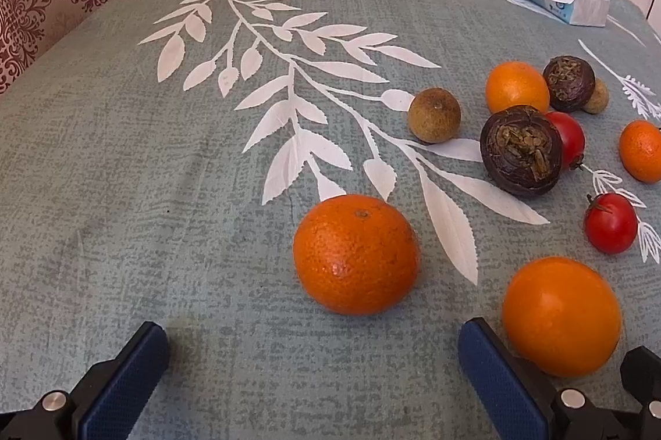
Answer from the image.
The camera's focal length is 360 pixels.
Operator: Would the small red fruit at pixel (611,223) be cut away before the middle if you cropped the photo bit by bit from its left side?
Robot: no
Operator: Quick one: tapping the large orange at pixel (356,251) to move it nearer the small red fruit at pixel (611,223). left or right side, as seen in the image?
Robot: left
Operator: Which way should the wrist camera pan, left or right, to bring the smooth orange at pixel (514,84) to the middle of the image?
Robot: right
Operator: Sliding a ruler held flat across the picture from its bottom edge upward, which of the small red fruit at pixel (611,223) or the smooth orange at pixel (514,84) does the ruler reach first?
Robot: the small red fruit
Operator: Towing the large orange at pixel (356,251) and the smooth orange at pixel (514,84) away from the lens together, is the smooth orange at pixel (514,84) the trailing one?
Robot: no
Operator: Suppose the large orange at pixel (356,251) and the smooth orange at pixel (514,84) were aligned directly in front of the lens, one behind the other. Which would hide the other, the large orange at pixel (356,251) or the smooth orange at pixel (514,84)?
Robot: the large orange
